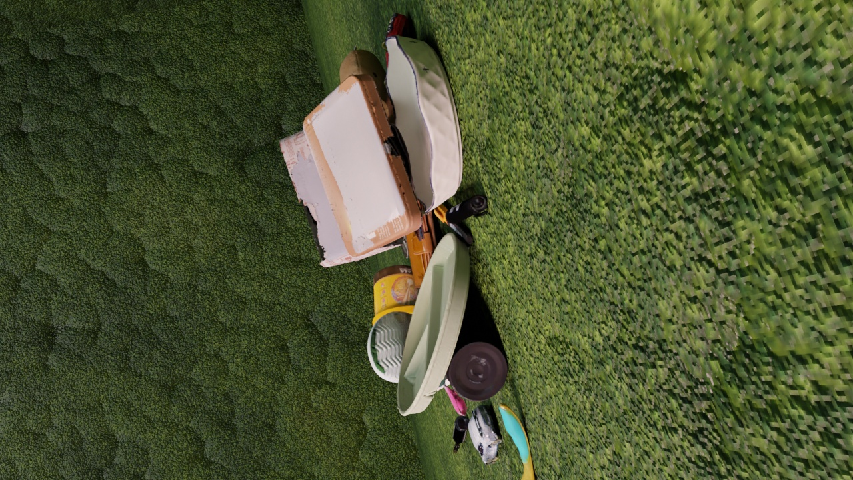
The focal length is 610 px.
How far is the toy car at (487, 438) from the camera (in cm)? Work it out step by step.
Endpoints: (477, 406), (494, 462)
Physical size ≈ 8.3 cm
Apparent size = √((494 - 477)² + (462 - 406)²) = 59 px
Depth = focal length × physical size / apparent size = 610 × 8.3 / 59 = 85.8 cm
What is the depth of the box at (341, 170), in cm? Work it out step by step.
Endpoints: (330, 93), (386, 250)
Physical size ≈ 20.4 cm
Apparent size = √((386 - 330)² + (250 - 93)²) = 167 px
Depth = focal length × physical size / apparent size = 610 × 20.4 / 167 = 74.5 cm
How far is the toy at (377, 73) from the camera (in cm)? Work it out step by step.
Endpoints: (339, 66), (393, 110)
Physical size ≈ 10.1 cm
Apparent size = √((393 - 339)² + (110 - 66)²) = 70 px
Depth = focal length × physical size / apparent size = 610 × 10.1 / 70 = 88.0 cm
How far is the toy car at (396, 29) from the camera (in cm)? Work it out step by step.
Endpoints: (402, 14), (388, 67)
Physical size ≈ 7.1 cm
Apparent size = √((402 - 388)² + (67 - 14)²) = 55 px
Depth = focal length × physical size / apparent size = 610 × 7.1 / 55 = 78.7 cm
